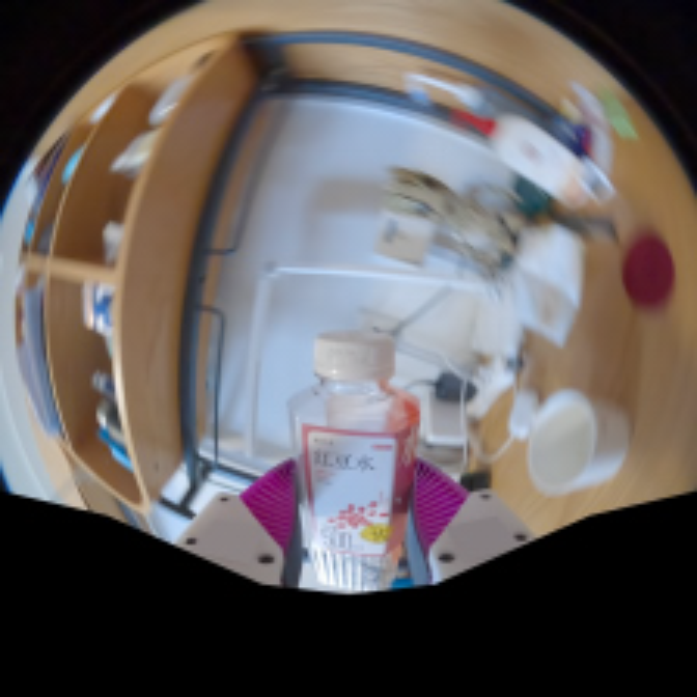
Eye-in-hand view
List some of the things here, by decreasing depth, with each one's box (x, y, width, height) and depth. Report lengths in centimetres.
- black power adapter: [436, 373, 40, 28]; 39.4 cm
- wooden shelf: [115, 40, 140, 458]; 23.2 cm

